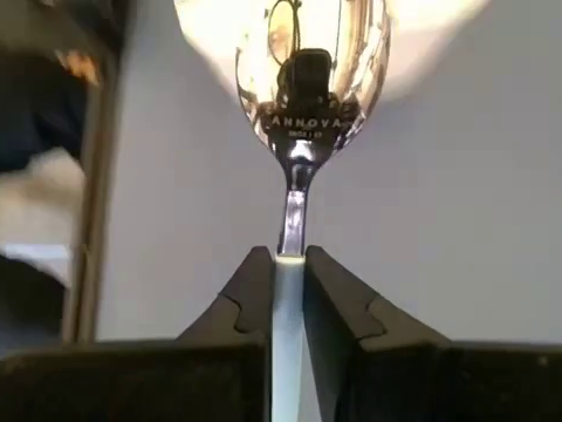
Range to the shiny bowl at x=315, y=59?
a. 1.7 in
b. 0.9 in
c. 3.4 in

c

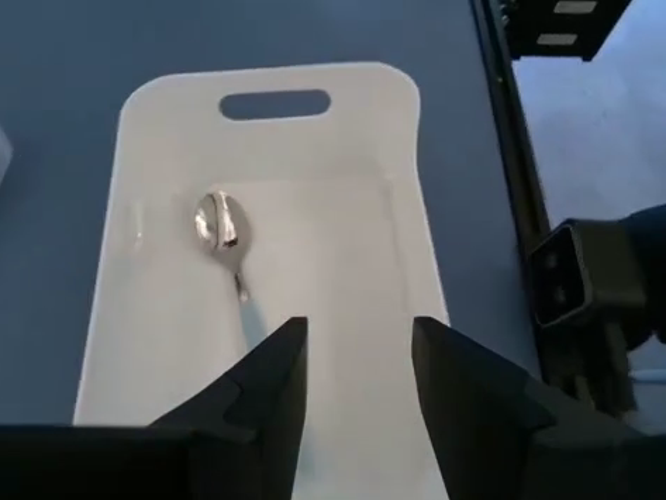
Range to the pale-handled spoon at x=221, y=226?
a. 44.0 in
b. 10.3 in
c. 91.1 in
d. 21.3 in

b

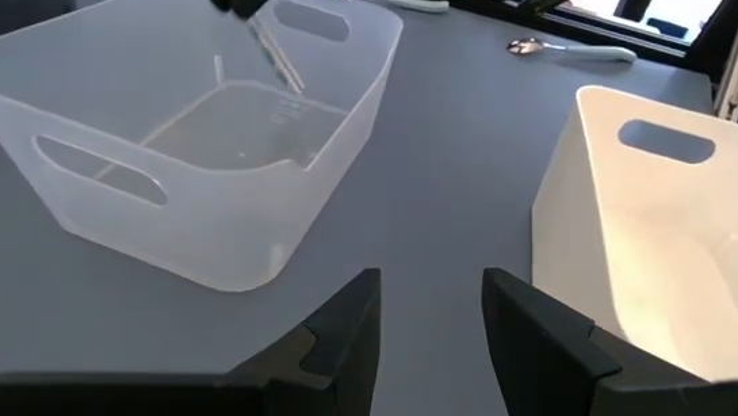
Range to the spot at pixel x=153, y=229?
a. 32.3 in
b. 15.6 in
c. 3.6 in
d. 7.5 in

d

